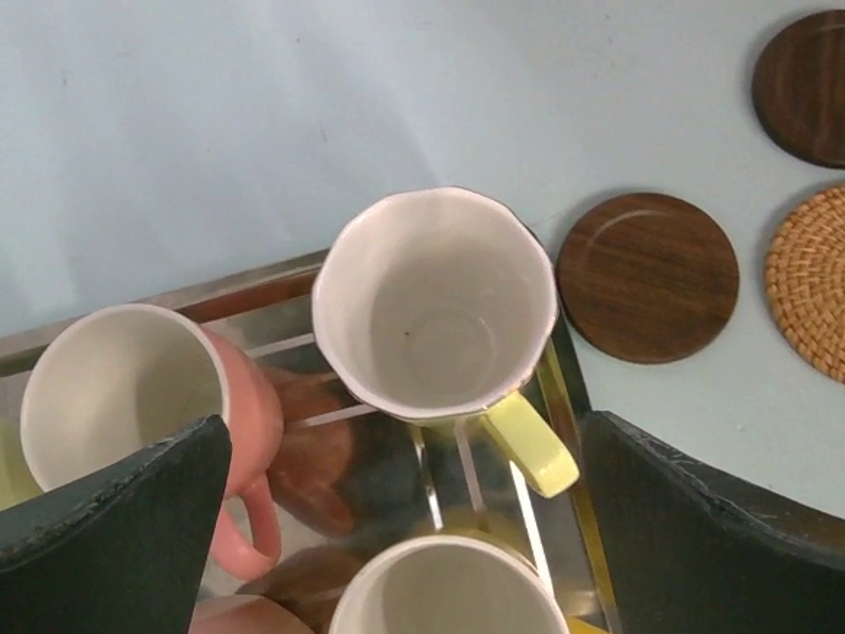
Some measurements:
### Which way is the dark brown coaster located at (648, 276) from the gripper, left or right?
For the dark brown coaster located at (648, 276), it's right.

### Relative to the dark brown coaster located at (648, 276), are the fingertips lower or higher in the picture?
In the picture, the fingertips appear lower than the dark brown coaster located at (648, 276).

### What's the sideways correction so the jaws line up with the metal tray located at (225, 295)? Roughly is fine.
Roughly 97 mm left.

